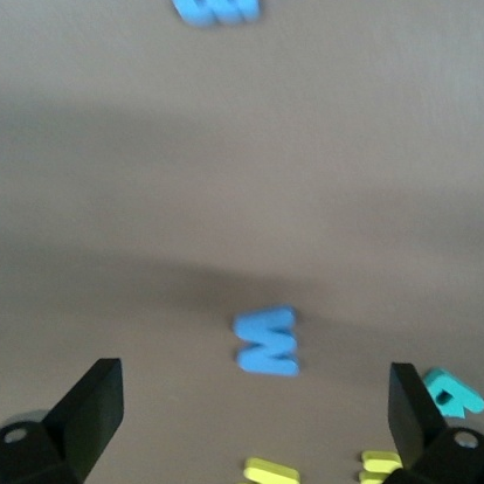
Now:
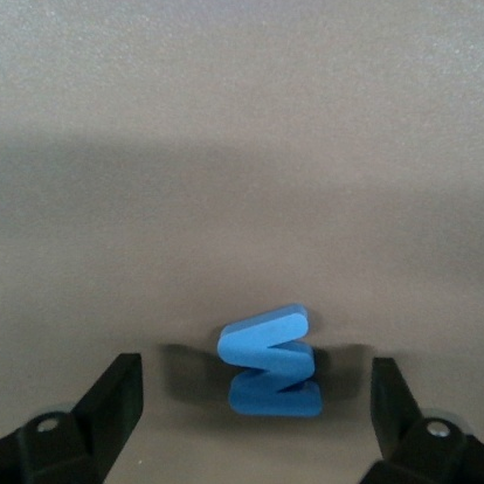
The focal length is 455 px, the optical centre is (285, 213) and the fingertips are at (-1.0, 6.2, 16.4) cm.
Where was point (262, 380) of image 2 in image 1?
[260, 350]
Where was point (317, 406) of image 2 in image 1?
[296, 369]
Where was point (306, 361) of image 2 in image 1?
[291, 341]
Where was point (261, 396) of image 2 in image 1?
[258, 360]
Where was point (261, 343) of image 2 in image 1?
[260, 327]
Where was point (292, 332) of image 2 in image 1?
[283, 322]
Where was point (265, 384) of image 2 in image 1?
[262, 352]
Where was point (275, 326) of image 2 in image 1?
[270, 317]
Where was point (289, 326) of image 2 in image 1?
[281, 318]
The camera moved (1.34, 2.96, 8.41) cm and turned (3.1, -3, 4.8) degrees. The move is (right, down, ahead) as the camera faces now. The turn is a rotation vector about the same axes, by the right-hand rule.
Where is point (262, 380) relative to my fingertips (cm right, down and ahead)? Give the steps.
Match in image 1: (260, 350)
Lens distortion: small
Corrected for the turn = (260, 350) rotated by (-3.1, 3, -4.8) degrees = (296, 378)
Disparity in x = 296 − 262 = 34 px
Pixels from centre = 296 − 285 = 11 px
Depth = (focal length × move right − pixels from centre × move ahead) ÷ disparity = (455 × 1.34 − 11 × 8.41) ÷ 34 = (609.7 − 92.51) ÷ 34 = 517.19 ÷ 34 = 15.2 cm
Right of the camera = (x − centre x) × depth ÷ focal length = (262 − 285) × 15.2 ÷ 455 = -0.8 cm
Down from the camera = (y − centre y) × depth ÷ focal length = (380 − 213) × 15.2 ÷ 455 = 5.6 cm
Offset = (right, down, depth) − fingertips = (-0.8, 5.6, 15.2) − (-1.0, 6.2, 16.4) = (0.2, -0.6, -1.2) cm
Would closing now pinch that exact spot? yes
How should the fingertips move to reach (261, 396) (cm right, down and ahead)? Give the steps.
Match in image 1: (258, 360)
Lens distortion: small
Corrected for the turn = (258, 360) rotated by (-3.1, 3, -4.8) degrees = (295, 388)
Disparity in x = 295 − 261 = 34 px
Pixels from centre = 295 − 285 = 10 px
Depth = (focal length × move right − pixels from centre × move ahead) ÷ disparity = (455 × 1.34 − 10 × 8.41) ÷ 34 = (609.7 − 84.1) ÷ 34 = 525.6 ÷ 34 = 15.5 cm
Right of the camera = (x − centre x) × depth ÷ focal length = (261 − 285) × 15.5 ÷ 455 = -0.8 cm
Down from the camera = (y − centre y) × depth ÷ focal length = (396 − 213) × 15.5 ÷ 455 = 6.2 cm
Offset = (right, down, depth) − fingertips = (-0.8, 6.2, 15.5) − (-1.0, 6.2, 16.4) = (0.2, 0.0, -0.9) cm
Would closing now pinch that exact spot? yes
